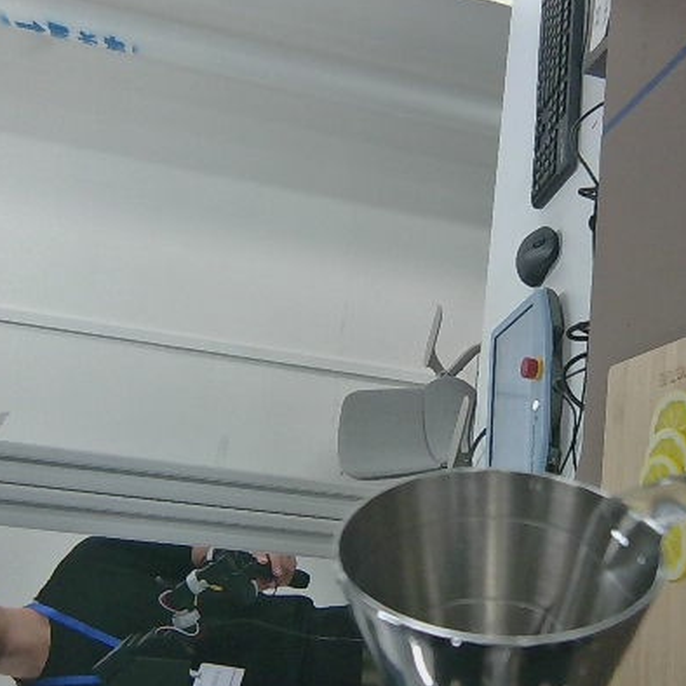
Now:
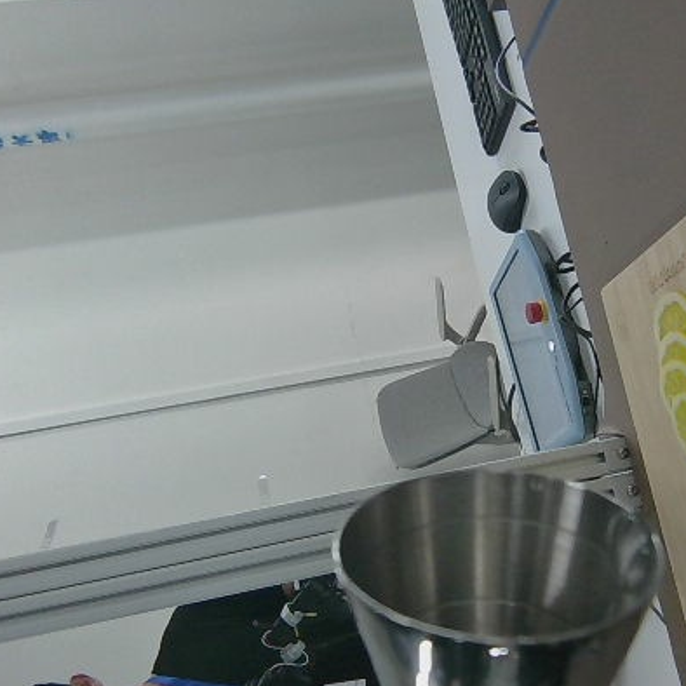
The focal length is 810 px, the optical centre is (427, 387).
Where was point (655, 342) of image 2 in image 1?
[649, 432]
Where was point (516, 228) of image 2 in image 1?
[537, 284]
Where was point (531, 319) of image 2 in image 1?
[524, 373]
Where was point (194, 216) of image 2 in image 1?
[227, 168]
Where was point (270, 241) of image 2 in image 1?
[292, 217]
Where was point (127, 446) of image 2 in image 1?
[86, 366]
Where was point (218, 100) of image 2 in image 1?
[289, 67]
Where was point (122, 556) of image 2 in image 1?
[65, 468]
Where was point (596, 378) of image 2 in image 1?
[568, 449]
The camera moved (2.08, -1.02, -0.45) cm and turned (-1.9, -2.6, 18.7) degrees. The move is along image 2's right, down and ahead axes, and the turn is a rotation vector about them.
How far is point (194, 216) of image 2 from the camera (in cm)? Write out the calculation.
Match in image 1: (227, 168)
Lens distortion: small
With the camera's turn undone = (227, 168) rotated by (1.9, 2.6, -18.7) degrees = (200, 212)
Disparity in x = 200 - 194 = 6 px, too small to triangulate
Depth ≈ 268.0 cm
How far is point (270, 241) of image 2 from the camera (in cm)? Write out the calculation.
Match in image 1: (292, 217)
Lens distortion: small
With the camera's turn undone = (292, 217) rotated by (1.9, 2.6, -18.7) degrees = (277, 237)
Disparity in x = 277 - 270 = 7 px, too small to triangulate
Depth ≈ 270.3 cm
